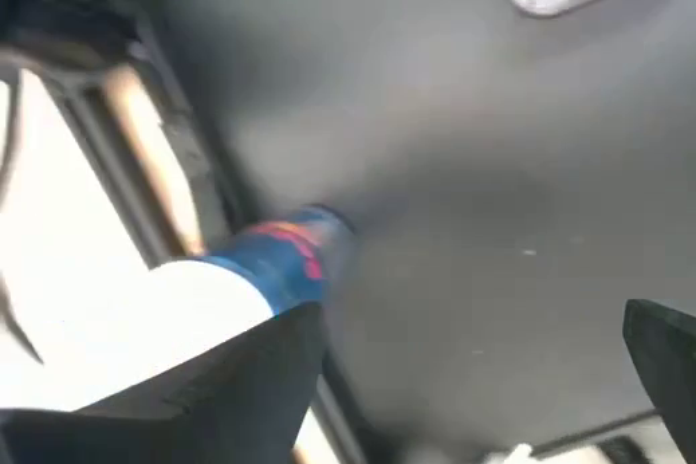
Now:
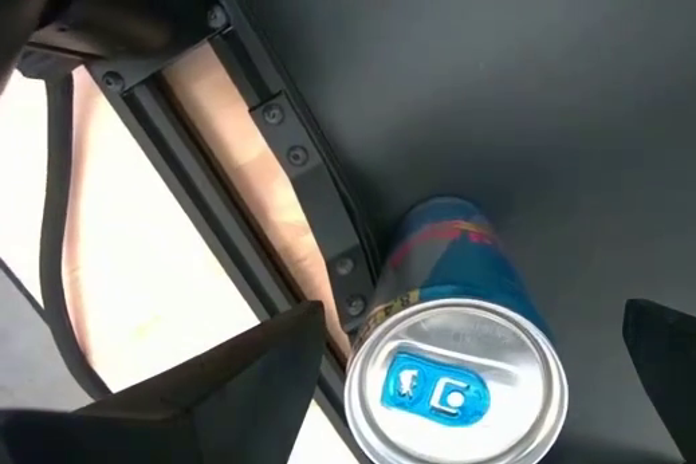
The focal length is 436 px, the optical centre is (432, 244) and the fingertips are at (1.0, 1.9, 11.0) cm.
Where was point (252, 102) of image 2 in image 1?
[161, 116]
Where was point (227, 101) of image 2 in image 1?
[145, 111]
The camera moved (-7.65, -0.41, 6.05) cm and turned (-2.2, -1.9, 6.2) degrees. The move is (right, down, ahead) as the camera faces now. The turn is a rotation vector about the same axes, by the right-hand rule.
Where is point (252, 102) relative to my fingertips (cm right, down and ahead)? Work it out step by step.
In image 1: (161, 116)
Lens distortion: small
With the camera's turn undone = (161, 116) rotated by (2.2, 1.9, -6.2) degrees = (165, 130)
Disparity in x = 165 - 252 = -87 px
Pixels from centre = 165 - 432 = -267 px
Depth = (focal length × move right - pixels from centre × move ahead) / disparity = (436 × (-7.65) - (-267) × 6.05) / (-87) = (-3335.4 - (-1615.35)) / (-87) = -1720.05 / (-87) = 19.8 cm
Right of the camera = (x - centre x) × depth / focal length = (252 - 432) × 19.8 / 436 = -8.2 cm
Down from the camera = (y - centre y) × depth / focal length = (102 - 244) × 19.8 / 436 = -6.4 cm
Offset = (right, down, depth) - fingertips = (-8.2, -6.4, 19.8) - (1.0, 1.9, 11.0) = (-9.2, -8.3, 8.8) cm
Between the fingers? no
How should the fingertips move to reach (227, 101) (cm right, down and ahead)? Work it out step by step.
In image 1: (145, 111)
Lens distortion: small
With the camera's turn undone = (145, 111) rotated by (2.2, 1.9, -6.2) degrees = (149, 126)
Disparity in x = 149 - 227 = -78 px
Pixels from centre = 149 - 432 = -283 px
Depth = (focal length × move right - pixels from centre × move ahead) / disparity = (436 × (-7.65) - (-283) × 6.05) / (-78) = (-3335.4 - (-1712.15)) / (-78) = -1623.25 / (-78) = 20.8 cm
Right of the camera ≈ -10.0 cm
Down from the camera ≈ -7.0 cm
Offset = (right, down, depth) - fingertips = (-10.0, -7.0, 20.8) - (1.0, 1.9, 11.0) = (-11.0, -8.9, 9.8) cm
Between the fingers? no
